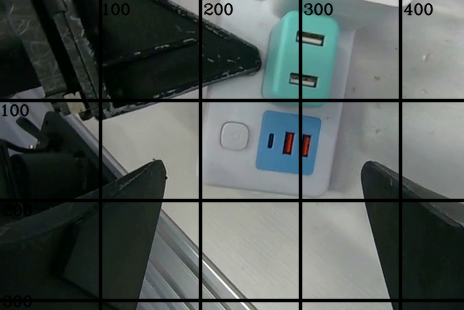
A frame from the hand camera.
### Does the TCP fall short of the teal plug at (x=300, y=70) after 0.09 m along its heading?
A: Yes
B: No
B

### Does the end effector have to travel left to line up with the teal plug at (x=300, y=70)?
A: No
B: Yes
A

